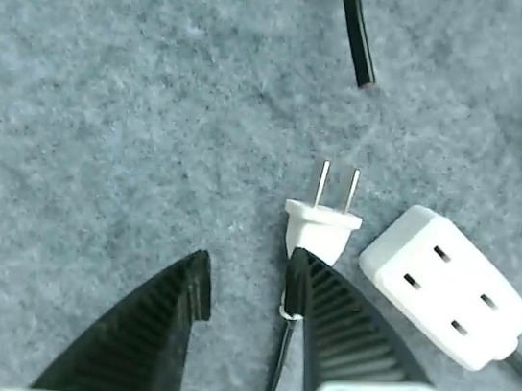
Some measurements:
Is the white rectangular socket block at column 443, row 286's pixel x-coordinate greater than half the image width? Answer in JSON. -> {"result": "yes"}
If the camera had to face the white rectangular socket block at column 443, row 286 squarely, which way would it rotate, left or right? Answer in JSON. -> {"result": "right"}
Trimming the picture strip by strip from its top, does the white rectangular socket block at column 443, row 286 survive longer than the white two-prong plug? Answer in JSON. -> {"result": "yes"}
